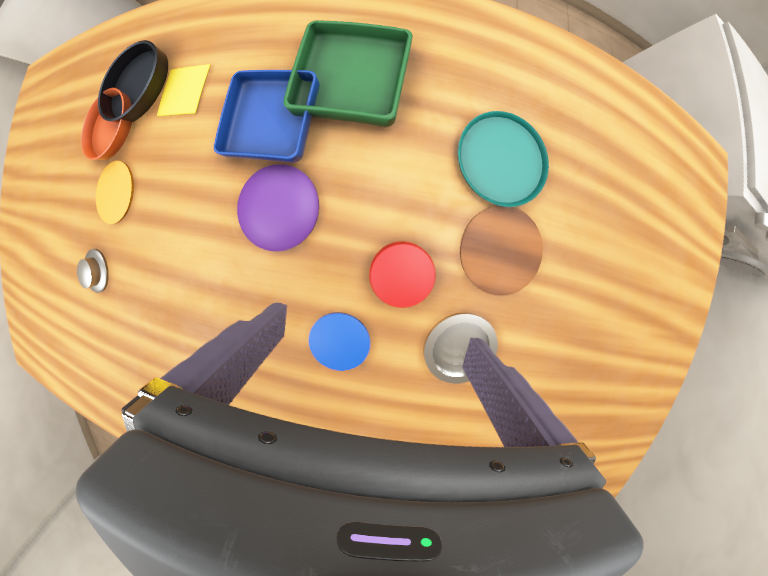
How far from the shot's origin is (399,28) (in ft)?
0.764

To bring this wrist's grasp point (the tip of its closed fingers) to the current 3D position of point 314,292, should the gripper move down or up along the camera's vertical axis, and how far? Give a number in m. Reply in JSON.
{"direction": "up", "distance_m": 0.030}

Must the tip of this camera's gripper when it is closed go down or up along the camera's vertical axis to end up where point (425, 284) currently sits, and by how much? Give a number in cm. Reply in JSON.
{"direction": "up", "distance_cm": 3.8}

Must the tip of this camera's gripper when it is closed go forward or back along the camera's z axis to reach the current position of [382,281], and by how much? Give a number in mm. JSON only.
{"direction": "forward", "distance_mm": 94}

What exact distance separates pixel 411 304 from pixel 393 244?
63 mm

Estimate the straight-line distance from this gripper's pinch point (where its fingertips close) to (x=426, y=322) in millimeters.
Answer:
137

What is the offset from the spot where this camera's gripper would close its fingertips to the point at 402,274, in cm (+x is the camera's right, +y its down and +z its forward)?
(2.3, -4.8, 9.3)

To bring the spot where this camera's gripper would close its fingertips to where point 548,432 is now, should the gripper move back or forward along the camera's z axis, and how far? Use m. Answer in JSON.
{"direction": "back", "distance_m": 0.107}

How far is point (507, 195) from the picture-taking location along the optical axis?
0.980 feet

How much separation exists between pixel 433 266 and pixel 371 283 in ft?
0.211

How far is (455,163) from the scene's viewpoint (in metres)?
0.295

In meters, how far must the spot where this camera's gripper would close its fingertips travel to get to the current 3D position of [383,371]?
0.153

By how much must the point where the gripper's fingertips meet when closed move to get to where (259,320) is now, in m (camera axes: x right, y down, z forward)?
(-0.065, -0.016, -0.046)

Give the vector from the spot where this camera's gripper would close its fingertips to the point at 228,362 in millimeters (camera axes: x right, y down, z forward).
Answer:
(-61, -3, -92)

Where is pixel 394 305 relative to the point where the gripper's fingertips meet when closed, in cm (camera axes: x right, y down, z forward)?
(1.5, -1.7, 10.1)

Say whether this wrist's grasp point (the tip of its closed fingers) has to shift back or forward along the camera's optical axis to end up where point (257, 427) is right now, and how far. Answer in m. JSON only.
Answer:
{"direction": "back", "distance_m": 0.140}

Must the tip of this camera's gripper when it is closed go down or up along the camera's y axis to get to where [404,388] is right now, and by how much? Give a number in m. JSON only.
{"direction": "down", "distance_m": 0.087}

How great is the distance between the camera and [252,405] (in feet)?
1.172

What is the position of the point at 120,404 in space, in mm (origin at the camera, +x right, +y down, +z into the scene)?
(-472, 209, 367)

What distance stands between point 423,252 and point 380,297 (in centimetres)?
6.2
